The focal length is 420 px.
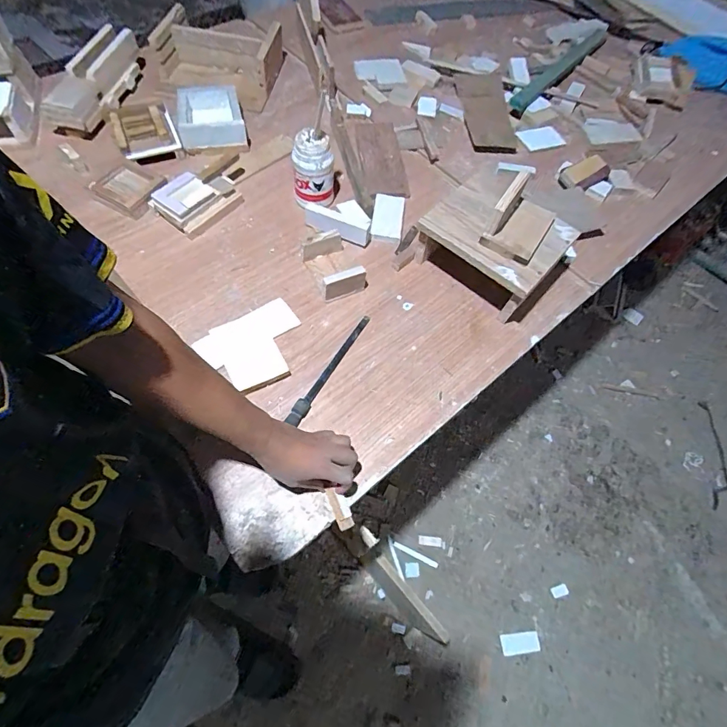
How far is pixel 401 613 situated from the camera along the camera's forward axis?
1.174 metres

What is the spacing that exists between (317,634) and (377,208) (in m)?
1.127

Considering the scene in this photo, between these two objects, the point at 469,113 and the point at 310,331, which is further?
the point at 469,113

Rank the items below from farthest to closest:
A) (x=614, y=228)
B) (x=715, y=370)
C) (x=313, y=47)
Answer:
(x=715, y=370), (x=313, y=47), (x=614, y=228)

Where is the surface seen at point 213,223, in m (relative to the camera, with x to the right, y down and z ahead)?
(-0.297, -0.277, 0.831)

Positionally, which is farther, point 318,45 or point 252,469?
point 318,45

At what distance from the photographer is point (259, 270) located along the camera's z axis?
0.784m

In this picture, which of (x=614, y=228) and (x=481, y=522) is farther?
(x=481, y=522)

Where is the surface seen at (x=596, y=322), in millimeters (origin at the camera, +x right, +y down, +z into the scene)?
(930, -166, 1679)

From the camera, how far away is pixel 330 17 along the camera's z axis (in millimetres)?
1140

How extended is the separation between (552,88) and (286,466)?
1181mm

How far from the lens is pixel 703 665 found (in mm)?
1156

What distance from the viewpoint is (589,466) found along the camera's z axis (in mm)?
1413

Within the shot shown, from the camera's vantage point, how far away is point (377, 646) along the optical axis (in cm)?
115.8

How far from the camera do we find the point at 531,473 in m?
1.390

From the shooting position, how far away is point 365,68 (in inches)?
41.95

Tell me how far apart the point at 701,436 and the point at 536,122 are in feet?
4.082

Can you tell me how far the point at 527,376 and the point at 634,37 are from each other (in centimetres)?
110.2

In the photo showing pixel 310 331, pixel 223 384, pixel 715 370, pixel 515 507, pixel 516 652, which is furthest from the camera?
pixel 715 370

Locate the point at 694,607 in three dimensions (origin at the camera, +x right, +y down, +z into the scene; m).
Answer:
(0.966, 0.711, 1.222)

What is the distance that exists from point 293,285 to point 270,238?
0.395 feet

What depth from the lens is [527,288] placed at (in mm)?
675

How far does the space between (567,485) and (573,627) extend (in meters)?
0.404
